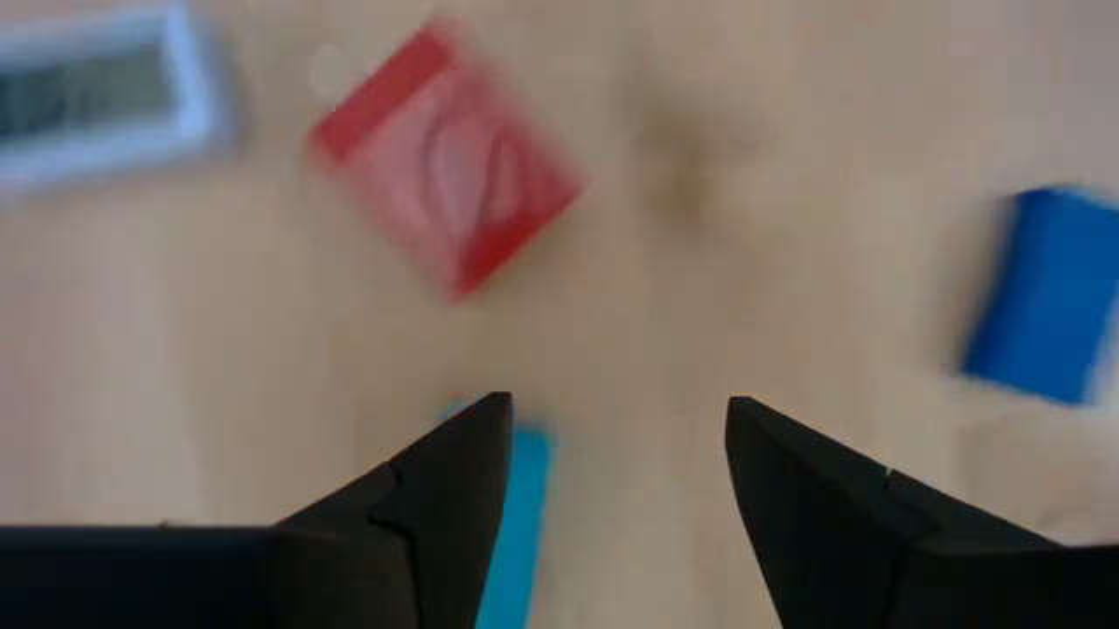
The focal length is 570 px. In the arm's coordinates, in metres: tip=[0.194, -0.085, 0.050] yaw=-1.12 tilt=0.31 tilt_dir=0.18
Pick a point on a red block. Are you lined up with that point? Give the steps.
Red block: pixel (425, 140)
Spot straight below the gripper: (580, 372)
Offset right in the image ≈ -0.040 m
Offset up in the image ≈ 0.062 m
Image right, in the arm's axes = (cos(yaw), sin(yaw)) = (cos(-1.12), sin(-1.12)) = (0.436, -0.900)
Image up, in the arm's axes = (-sin(yaw), cos(yaw)) = (0.900, 0.436)
Move = offset right × image right + offset up × image up = -0.040 × (0.436, -0.900) + 0.062 × (0.900, 0.436) = (0.038, 0.063) m
New position = tip + move = (0.194, -0.085) + (0.038, 0.063) = (0.232, -0.022) m
Distance to move = √(0.038² + 0.063²) = 0.074 m
Lined up (within 0.02 m)? 0.074 ≥ 0.02, so no
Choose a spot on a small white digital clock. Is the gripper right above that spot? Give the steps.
Small white digital clock: pixel (114, 88)
Spot straight below the gripper: (580, 372)
Offset right in the image ≈ -0.123 m
Offset up in the image ≈ 0.078 m
Image right, in the arm's axes = (cos(yaw), sin(yaw)) = (cos(-1.12), sin(-1.12)) = (0.436, -0.900)
Image up, in the arm's axes = (-sin(yaw), cos(yaw)) = (0.900, 0.436)
Move = offset right × image right + offset up × image up = -0.123 × (0.436, -0.900) + 0.078 × (0.900, 0.436) = (0.017, 0.145) m
New position = tip + move = (0.194, -0.085) + (0.017, 0.145) = (0.211, 0.060) m
Distance to move = √(0.017² + 0.145²) = 0.146 m
Lined up (within 0.02 m)? 0.146 ≥ 0.02, so no
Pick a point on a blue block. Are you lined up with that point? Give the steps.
Blue block: pixel (1042, 325)
Spot straight below the gripper: (580, 372)
Offset right in the image ≈ 0.140 m
Offset up in the image ≈ 0.014 m
Image right, in the arm's axes = (cos(yaw), sin(yaw)) = (cos(-1.12), sin(-1.12)) = (0.436, -0.900)
Image up, in the arm's axes = (-sin(yaw), cos(yaw)) = (0.900, 0.436)
Move = offset right × image right + offset up × image up = 0.140 × (0.436, -0.900) + 0.014 × (0.900, 0.436) = (0.074, -0.120) m
New position = tip + move = (0.194, -0.085) + (0.074, -0.120) = (0.268, -0.205) m
Distance to move = √(0.074² + (-0.120)²) = 0.141 m
Lined up (within 0.02 m)? 0.141 ≥ 0.02, so no
